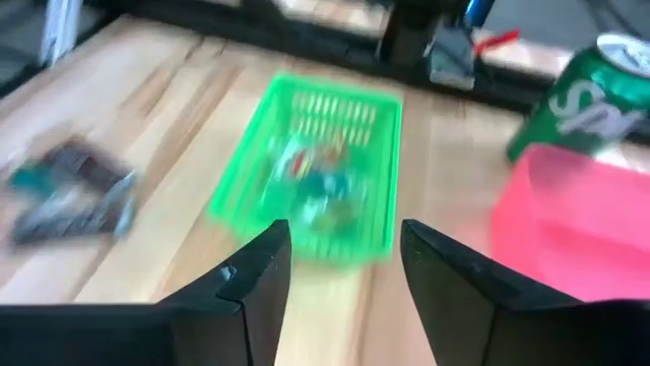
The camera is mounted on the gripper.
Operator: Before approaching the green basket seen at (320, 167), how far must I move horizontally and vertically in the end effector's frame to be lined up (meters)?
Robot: Move the gripper 0.013m to the left and 0.030m down.
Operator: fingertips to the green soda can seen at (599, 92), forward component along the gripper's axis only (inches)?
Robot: Around 5.8in to go.
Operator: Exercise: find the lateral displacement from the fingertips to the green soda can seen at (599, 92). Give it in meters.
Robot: About 0.189m to the right, I think.
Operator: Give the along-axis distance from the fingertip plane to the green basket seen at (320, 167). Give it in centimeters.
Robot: Something like 16.3cm.
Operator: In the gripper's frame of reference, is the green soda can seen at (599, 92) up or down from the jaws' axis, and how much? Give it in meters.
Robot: Move 0.033m up.
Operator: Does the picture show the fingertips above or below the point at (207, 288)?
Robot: In the picture, the fingertips are above the point at (207, 288).
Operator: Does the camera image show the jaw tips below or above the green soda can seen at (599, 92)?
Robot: The jaw tips appear below the green soda can seen at (599, 92) in the camera image.
